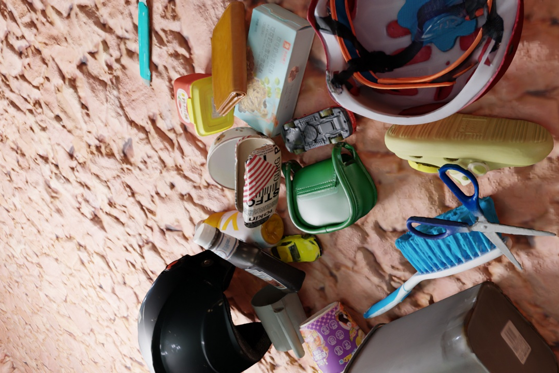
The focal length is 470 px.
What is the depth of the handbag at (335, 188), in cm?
70.4
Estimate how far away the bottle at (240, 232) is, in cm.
85.8
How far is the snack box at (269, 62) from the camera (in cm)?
67.7
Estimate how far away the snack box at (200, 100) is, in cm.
76.3
